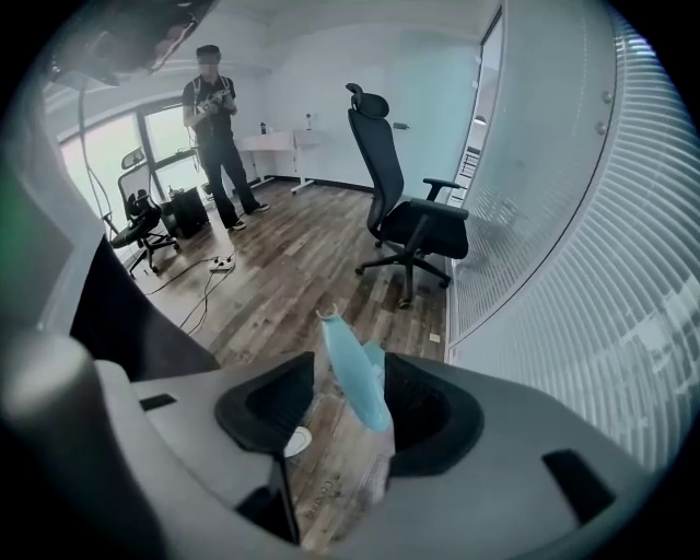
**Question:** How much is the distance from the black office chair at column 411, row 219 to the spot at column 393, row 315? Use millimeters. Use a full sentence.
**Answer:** The distance of the black office chair at column 411, row 219 from the spot at column 393, row 315 is about 597 mm.

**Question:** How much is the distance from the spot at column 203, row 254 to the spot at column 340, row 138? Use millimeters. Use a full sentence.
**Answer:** The distance of the spot at column 203, row 254 from the spot at column 340, row 138 is about 2454 mm.

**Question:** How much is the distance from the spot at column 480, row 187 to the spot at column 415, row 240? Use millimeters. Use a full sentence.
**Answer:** The distance of the spot at column 480, row 187 from the spot at column 415, row 240 is about 821 mm.

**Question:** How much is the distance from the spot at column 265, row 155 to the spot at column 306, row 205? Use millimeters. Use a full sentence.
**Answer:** The distance of the spot at column 265, row 155 from the spot at column 306, row 205 is about 1880 mm.

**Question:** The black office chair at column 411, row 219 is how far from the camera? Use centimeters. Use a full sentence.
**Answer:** From the lens, the black office chair at column 411, row 219 is about 91.4 cm away.

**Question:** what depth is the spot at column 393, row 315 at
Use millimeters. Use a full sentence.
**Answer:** From the viewpoint of this photo, the spot at column 393, row 315 is 979 mm away.

